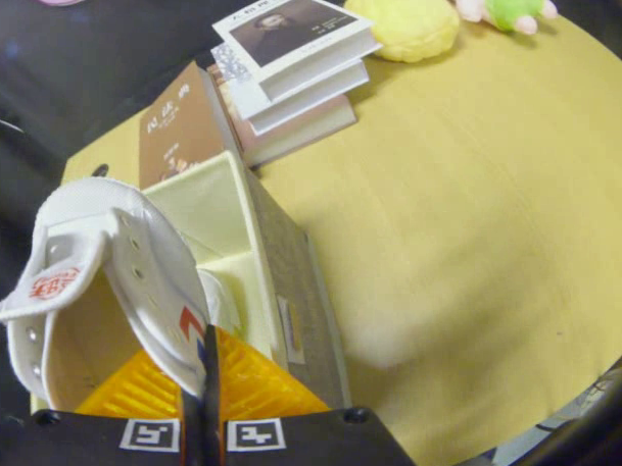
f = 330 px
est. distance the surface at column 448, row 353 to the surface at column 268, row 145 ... 33.9 cm.
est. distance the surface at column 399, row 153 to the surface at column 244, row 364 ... 33.1 cm.
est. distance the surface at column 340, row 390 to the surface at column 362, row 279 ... 12.1 cm.
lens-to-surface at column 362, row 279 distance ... 32.5 cm.
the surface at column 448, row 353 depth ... 26.2 cm.
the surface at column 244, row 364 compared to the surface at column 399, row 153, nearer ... The surface at column 244, row 364.
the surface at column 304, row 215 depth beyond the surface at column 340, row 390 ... 11.7 cm.
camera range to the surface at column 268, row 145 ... 40.8 cm.
